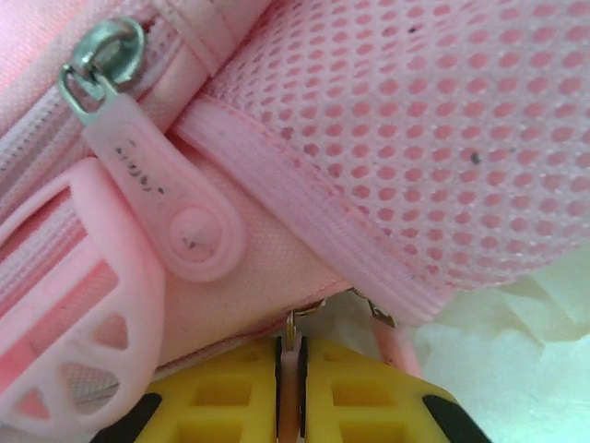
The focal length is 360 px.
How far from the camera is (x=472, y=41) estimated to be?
0.165 ft

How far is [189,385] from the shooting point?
68mm

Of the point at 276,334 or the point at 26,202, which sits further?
the point at 276,334

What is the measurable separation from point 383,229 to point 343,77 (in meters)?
0.024

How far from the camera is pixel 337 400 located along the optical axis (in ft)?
0.221

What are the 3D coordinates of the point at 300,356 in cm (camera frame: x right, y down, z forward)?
(0.2, 2.9, 7.9)

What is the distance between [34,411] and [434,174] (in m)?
0.073

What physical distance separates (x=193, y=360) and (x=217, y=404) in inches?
0.41

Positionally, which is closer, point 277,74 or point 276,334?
point 277,74

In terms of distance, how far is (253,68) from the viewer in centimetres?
6.1

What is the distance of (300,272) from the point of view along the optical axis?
61 millimetres

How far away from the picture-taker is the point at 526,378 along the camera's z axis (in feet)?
0.297

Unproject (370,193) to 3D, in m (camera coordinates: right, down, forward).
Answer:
(0.012, -0.005, 0.056)

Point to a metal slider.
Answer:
[102, 55]

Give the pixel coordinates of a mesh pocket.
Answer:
[415,138]

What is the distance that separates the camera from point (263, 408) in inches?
2.39

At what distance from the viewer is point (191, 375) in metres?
0.071

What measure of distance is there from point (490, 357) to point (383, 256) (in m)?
0.059
